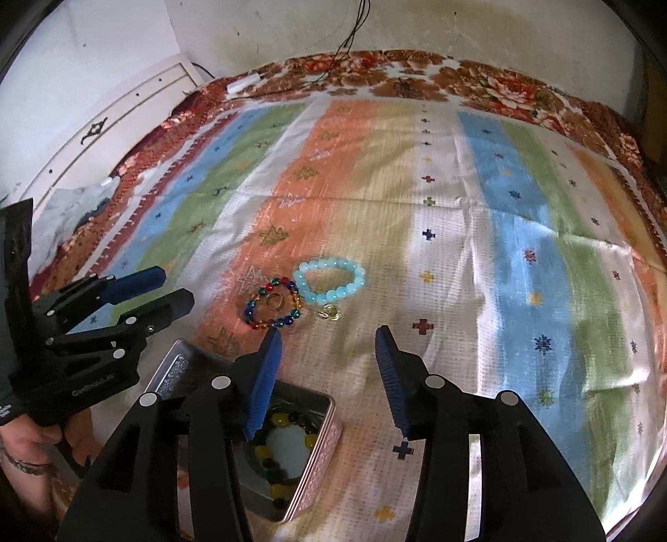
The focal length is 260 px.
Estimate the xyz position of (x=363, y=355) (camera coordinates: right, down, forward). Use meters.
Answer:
(0.027, 0.073, 0.218)

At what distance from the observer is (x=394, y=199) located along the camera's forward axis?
327mm

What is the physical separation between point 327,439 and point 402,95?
30.03 inches

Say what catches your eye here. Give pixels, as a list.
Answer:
- metal tin (311,433)

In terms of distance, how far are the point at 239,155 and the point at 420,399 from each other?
53.7 cm

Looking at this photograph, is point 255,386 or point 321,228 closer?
point 255,386

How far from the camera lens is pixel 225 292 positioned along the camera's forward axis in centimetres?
28.2

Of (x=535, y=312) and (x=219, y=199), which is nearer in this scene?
(x=535, y=312)

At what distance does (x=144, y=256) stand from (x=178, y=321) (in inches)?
6.85

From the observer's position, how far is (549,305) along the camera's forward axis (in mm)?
214

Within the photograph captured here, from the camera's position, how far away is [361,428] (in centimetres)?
18.1

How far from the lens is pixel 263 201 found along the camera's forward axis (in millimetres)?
367

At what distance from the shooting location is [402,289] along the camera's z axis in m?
0.257

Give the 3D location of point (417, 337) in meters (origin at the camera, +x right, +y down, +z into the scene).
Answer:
(0.078, 0.059, 0.220)

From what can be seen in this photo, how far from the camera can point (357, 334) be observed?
0.234 m

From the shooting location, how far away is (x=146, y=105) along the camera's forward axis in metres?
0.689

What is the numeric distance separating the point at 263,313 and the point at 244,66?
119.0 cm

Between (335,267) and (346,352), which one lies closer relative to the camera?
(346,352)
